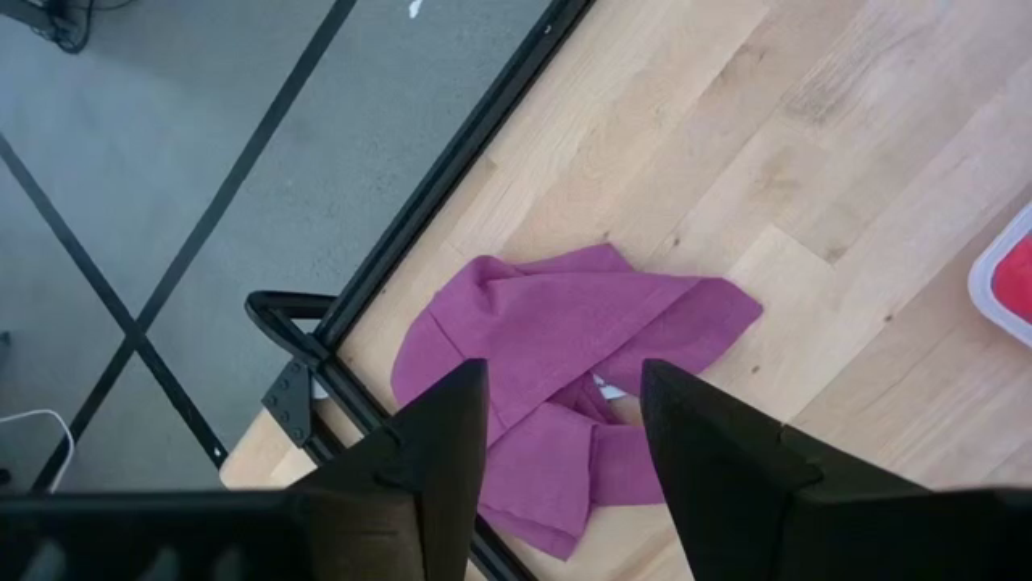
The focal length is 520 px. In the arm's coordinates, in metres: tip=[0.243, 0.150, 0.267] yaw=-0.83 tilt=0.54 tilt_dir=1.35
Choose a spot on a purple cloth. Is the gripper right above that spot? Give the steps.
Purple cloth: pixel (568, 317)
Spot straight below the gripper: (663, 354)
Offset right in the picture ≈ -0.061 m
Offset up in the picture ≈ 0.026 m
Picture right, in the arm's axes = (cos(yaw), sin(yaw)) = (cos(-0.83), sin(-0.83)) = (0.675, -0.738)
Picture up, in the arm's axes = (-sin(yaw), cos(yaw)) = (0.738, 0.675)
Move = offset right · picture right + offset up · picture up = -0.061 · (0.675, -0.738) + 0.026 · (0.738, 0.675) = (-0.022, 0.063) m
Target = tip + move = (0.243, 0.150) + (-0.022, 0.063) = (0.221, 0.213) m
Distance to move = √((-0.022)² + 0.063²) = 0.067 m
Lined up (within 0.02 m)? 0.067 ≥ 0.02, so no
